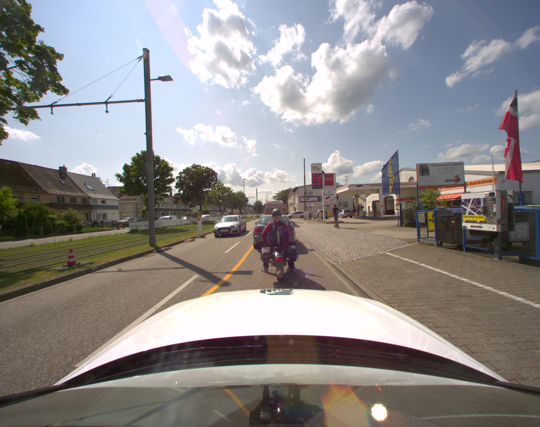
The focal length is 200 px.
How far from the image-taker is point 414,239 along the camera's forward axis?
30.6ft

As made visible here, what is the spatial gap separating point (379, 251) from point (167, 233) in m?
18.0

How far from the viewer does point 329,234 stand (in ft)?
40.6

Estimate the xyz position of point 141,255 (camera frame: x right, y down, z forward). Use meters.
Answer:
(-5.53, 1.78, 8.42)

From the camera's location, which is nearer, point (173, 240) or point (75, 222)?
point (173, 240)

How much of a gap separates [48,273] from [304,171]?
34.6 m

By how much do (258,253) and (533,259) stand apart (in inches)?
287

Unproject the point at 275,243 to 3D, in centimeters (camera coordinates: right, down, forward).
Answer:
(5, 75, 488)

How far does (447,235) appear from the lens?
6.87 m

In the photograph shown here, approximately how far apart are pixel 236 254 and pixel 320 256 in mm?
3103

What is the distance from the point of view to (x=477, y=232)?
5545 mm

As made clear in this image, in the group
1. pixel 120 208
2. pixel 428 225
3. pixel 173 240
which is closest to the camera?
pixel 428 225

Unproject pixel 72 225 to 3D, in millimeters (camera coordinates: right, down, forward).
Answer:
(-23128, 1550, 23199)

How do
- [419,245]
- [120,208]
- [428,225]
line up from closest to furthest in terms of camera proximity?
[419,245]
[428,225]
[120,208]

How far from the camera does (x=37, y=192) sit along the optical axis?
2862 cm

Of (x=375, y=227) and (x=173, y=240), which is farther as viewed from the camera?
(x=375, y=227)

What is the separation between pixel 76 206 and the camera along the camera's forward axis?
3376cm

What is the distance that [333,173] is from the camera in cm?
2552

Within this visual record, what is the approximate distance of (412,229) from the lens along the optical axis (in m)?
14.1

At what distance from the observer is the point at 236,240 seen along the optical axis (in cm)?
1184

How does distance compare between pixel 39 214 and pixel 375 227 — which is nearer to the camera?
pixel 375 227

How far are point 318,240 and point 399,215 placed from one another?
32.1 feet

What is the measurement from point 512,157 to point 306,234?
9971 mm
